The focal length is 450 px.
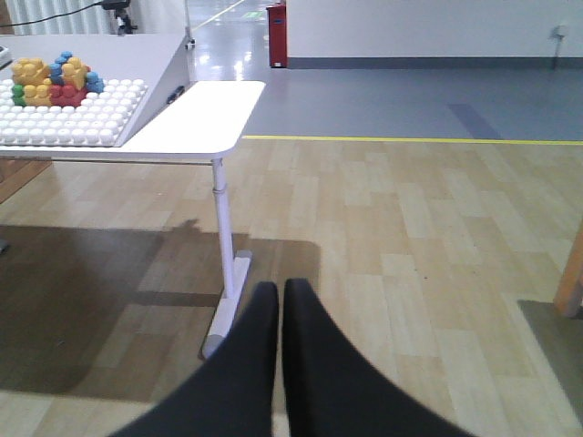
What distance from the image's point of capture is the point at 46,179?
7.477ft

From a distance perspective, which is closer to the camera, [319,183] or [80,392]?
[80,392]

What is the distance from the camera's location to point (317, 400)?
6.7cm

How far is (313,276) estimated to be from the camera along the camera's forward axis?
1.578 meters

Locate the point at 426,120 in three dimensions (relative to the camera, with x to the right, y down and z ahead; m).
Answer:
(0.982, -0.536, 3.048)

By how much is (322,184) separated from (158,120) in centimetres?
124.4

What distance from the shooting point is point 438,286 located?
152.0 centimetres

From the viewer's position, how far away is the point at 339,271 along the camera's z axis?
1.597 metres

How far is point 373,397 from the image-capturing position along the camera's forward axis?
6.7 centimetres

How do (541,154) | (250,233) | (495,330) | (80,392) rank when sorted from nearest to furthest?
(80,392) < (495,330) < (250,233) < (541,154)

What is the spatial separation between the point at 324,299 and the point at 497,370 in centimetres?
52.4

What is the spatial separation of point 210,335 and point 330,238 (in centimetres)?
68.1

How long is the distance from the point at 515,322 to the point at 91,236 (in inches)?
61.32

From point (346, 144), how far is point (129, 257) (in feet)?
4.846

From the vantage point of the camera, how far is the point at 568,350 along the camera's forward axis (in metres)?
1.274

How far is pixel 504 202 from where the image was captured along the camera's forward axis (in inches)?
79.87

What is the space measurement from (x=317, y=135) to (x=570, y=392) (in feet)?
6.452

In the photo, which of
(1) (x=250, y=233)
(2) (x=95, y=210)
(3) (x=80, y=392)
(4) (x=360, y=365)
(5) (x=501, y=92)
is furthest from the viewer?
(5) (x=501, y=92)

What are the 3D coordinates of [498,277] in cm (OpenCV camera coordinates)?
(74.9, 26.7, 156.3)

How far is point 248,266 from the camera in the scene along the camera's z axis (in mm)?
1587

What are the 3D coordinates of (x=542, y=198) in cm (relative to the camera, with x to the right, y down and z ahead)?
(118.1, -0.5, 205.1)

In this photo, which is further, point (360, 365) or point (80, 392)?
point (80, 392)

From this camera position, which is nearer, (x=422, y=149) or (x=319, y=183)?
(x=319, y=183)
